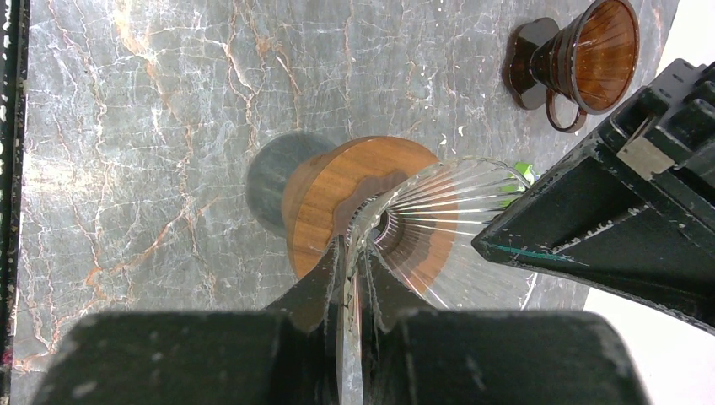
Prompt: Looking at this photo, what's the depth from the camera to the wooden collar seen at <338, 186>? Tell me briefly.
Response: 17.4 cm, roughly.

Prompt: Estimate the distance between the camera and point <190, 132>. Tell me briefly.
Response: Somewhere near 26.6 cm.

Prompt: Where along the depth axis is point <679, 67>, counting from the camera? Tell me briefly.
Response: Close to 11.3 cm.

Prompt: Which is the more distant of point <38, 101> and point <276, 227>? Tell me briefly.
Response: Point <276, 227>, I'd say.

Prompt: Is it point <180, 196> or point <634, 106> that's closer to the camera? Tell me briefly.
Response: It looks like point <634, 106> is nearer.

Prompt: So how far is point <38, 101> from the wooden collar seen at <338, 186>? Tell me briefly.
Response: I'd say 20.2 cm.

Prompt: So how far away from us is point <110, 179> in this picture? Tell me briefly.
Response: It's about 25.0 cm away.

